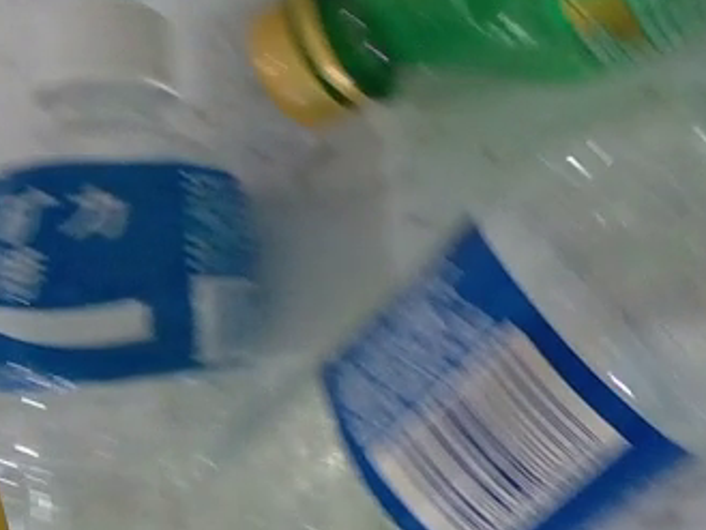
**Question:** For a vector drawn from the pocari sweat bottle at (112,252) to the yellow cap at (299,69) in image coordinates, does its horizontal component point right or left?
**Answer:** Right.

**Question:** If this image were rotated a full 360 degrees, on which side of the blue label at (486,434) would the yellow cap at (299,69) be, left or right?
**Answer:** Left.

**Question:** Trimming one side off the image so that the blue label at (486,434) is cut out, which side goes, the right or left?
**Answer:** Right.

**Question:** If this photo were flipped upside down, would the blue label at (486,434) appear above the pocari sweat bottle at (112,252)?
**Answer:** Yes.

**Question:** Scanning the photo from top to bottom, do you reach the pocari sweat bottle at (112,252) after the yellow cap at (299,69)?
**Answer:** Yes.

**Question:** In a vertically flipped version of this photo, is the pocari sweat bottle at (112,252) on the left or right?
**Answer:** Left.

